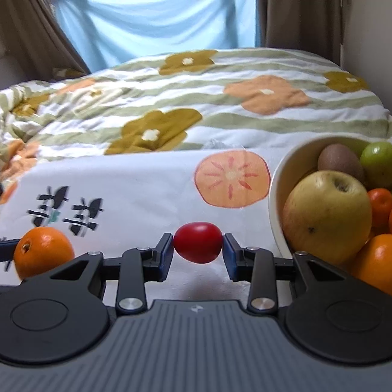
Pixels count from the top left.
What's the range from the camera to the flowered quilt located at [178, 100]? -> 28.1 inches from the camera.
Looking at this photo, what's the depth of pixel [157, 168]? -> Roughly 10.4 inches from the viewpoint.
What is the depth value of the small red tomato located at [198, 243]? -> I'd estimate 5.1 inches.
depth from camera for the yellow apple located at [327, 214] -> 5.1 inches.
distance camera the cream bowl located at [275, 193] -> I'd estimate 7.0 inches.
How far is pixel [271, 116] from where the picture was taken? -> 23.7 inches.
